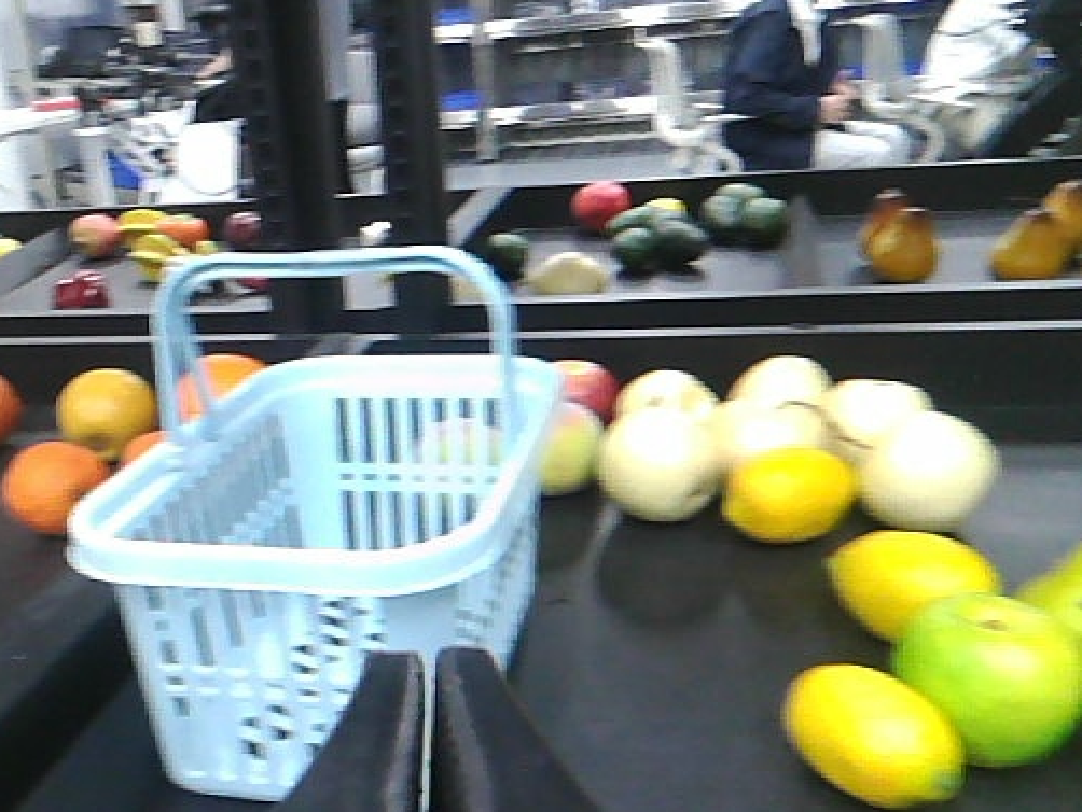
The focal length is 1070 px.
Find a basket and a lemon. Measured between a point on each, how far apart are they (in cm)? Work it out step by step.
Basket: pixel (341, 515), depth: about 72.1 cm
Lemon: pixel (886, 571), depth: about 59.2 cm
Difference in the image plane: about 31.1 cm
Depth difference = 72.1 - 59.2 = 12.9 cm
Total distance = sqrt(difference in the image plane^2 + depth difference^2) = sqrt(31.1^2 + 12.9^2) = 33.7 cm
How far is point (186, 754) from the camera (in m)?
0.52
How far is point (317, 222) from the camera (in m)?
1.08
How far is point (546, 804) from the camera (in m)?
0.08
